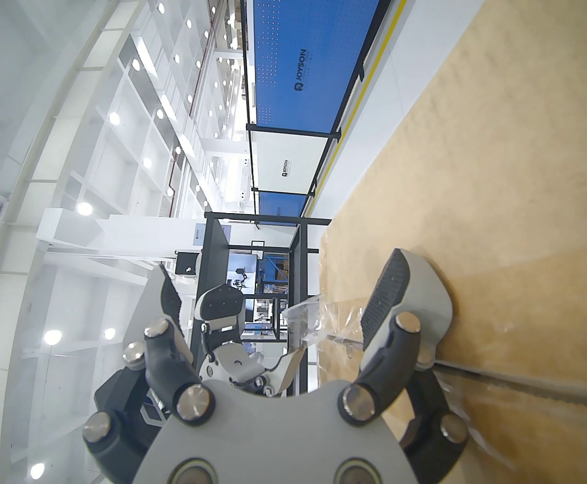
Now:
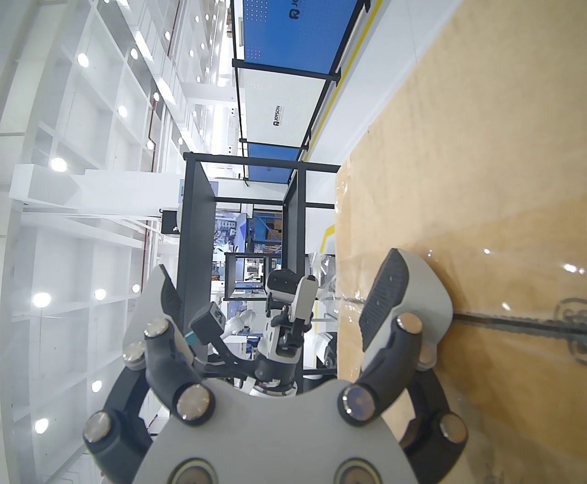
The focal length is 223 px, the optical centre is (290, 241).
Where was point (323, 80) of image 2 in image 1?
[325, 138]
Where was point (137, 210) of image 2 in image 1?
[154, 252]
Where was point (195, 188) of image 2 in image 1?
[213, 239]
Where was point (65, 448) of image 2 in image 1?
out of view
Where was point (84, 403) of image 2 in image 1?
[82, 451]
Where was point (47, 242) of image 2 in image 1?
[66, 281]
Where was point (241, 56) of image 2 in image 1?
[253, 116]
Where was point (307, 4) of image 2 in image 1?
[309, 78]
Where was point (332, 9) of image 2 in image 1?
[331, 80]
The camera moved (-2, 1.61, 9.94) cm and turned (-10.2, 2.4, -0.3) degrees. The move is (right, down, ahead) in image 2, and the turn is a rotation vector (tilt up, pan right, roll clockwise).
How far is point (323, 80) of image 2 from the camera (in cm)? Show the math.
Same point in image 1: (325, 138)
Lens distortion: too large to triangulate
Depth ≈ 223.5 cm
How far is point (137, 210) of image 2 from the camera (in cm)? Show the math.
Same point in image 1: (154, 252)
Lens distortion: small
With the camera's turn undone = (154, 252) rotated by (10.2, -2.4, 0.3) degrees = (140, 211)
Parallax in x = 140 - 137 = 3 px, too small to triangulate
Depth ≈ 338.6 cm
